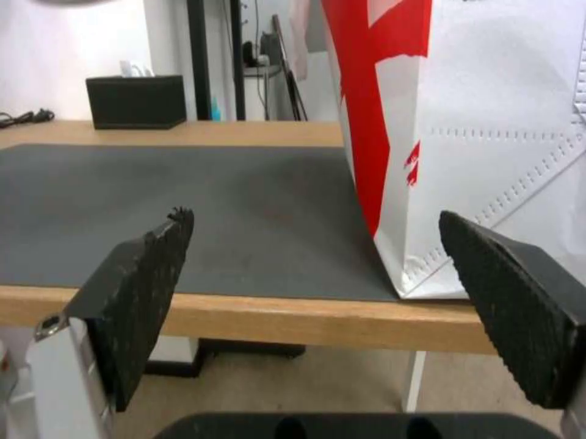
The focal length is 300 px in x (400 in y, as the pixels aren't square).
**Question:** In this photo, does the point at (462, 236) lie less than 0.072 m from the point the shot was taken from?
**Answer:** no

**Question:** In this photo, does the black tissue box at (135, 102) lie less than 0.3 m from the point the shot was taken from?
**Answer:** no

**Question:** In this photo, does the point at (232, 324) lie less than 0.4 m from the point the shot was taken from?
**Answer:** yes

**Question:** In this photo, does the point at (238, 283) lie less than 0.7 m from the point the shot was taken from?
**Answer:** yes

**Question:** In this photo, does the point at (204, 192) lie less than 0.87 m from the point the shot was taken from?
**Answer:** yes

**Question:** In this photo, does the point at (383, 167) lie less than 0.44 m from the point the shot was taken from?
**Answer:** yes

